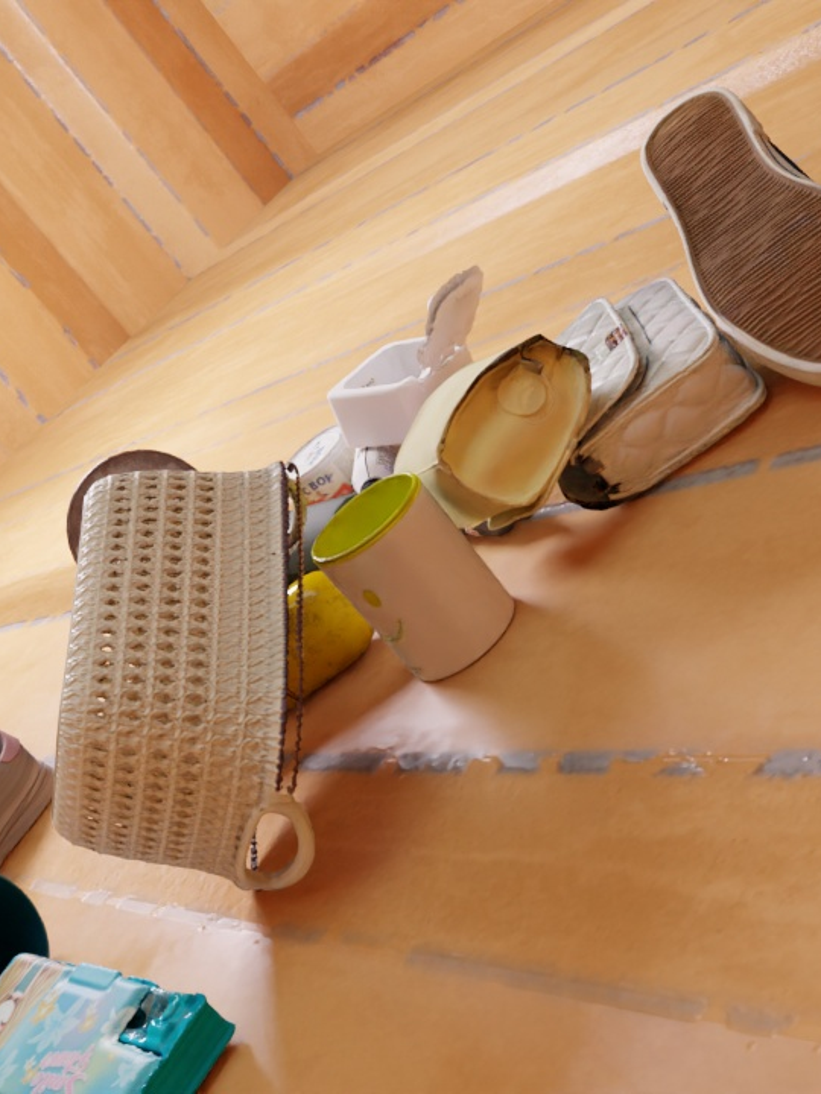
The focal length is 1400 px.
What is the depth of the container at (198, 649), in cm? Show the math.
Edges: (185, 467), (193, 871)
Actual span: about 23.6 cm
Apparent span = sqrt((193 - 185)^2 + (871 - 467)^2) = 404 px
Distance = focal length * actual span / apparent span = 1400 * 23.6 / 404 = 81.8 cm
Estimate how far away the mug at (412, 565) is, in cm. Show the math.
Edges: (349, 499), (478, 660)
Actual span: about 12.8 cm
Apparent span = sqrt((478 - 349)^2 + (660 - 499)^2) = 206 px
Distance = focal length * actual span / apparent span = 1400 * 12.8 / 206 = 87.0 cm
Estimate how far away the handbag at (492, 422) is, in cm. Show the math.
Edges: (580, 352), (443, 510)
Actual span: about 13.1 cm
Apparent span = sqrt((580 - 443)^2 + (510 - 352)^2) = 209 px
Distance = focal length * actual span / apparent span = 1400 * 13.1 / 209 = 87.8 cm
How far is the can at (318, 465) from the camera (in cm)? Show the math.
Edges: (323, 429), (348, 495)
Actual span: about 6.5 cm
Apparent span = sqrt((348 - 323)^2 + (495 - 429)^2) = 71 px
Distance = focal length * actual span / apparent span = 1400 * 6.5 / 71 = 128.2 cm
